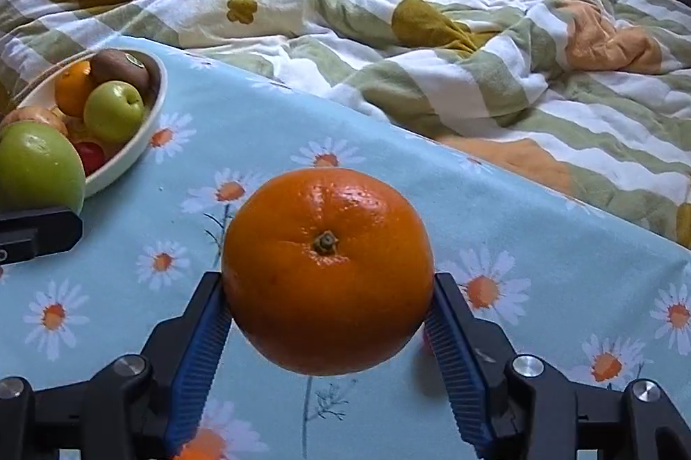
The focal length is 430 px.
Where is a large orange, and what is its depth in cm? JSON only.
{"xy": [329, 270], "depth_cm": 9.6}
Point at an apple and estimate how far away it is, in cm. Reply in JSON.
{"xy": [32, 169], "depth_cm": 13.8}
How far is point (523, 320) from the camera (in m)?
0.232
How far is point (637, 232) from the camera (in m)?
0.257
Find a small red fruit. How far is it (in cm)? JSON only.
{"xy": [89, 150], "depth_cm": 32.5}
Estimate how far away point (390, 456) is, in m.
0.194
